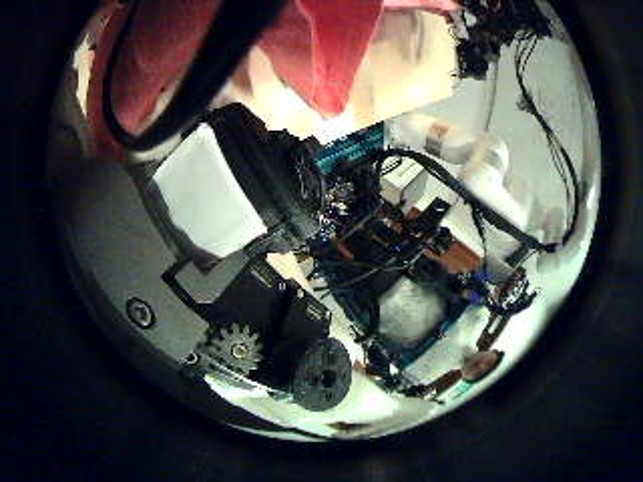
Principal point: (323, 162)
Using depth, how far is point column 372, row 167 from point column 362, row 77 in inches? No need to be exact. Answer in a sentence. They're about 12 inches apart.
Determine the distance from point column 431, row 270 to point column 402, row 284. (Unit: inches) No need to be exact. Answer in a sentence. It comes to 5 inches.
In the actual world, point column 374, row 294 is how far from point column 396, row 109 in inches? No need to be exact. Tell me briefly. Roughly 25 inches in a straight line.
Out of point column 431, row 270 and point column 362, row 77, which is closer in? Answer in a sentence. The nearer one is point column 362, row 77.
